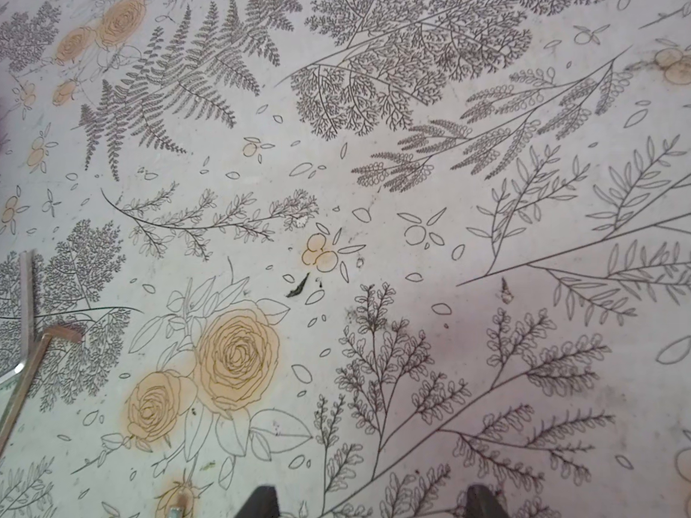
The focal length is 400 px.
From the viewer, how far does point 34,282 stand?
0.225 meters

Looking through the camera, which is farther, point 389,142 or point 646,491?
point 389,142

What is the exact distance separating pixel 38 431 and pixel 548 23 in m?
0.276

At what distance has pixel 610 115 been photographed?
14.3 cm

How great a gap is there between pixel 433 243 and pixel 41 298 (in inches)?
7.98

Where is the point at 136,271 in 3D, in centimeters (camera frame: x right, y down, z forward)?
(-9.9, 0.6, 20.1)

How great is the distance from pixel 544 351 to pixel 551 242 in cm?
3.5

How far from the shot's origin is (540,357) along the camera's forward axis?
4.88 inches

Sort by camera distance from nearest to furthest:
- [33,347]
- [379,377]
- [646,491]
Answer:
[646,491]
[379,377]
[33,347]

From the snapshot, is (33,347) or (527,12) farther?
(33,347)

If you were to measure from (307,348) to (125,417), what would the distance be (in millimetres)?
86

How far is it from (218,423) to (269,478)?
0.030 meters

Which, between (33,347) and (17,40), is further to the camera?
(17,40)

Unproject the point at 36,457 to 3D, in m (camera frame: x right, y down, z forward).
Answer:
(-0.136, 0.083, 0.184)

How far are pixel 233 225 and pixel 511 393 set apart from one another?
0.438ft

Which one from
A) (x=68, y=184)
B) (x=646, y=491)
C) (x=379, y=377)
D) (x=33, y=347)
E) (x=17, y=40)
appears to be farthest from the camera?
(x=17, y=40)

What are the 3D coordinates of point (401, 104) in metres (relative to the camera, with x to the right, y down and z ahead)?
(0.025, -0.062, 0.177)

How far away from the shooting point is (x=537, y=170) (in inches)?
5.73

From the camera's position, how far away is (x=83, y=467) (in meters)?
0.173

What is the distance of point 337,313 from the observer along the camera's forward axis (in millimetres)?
155

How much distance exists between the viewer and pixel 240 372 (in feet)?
0.531

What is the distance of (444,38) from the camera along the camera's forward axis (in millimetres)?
181

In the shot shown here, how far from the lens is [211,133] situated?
0.703 ft
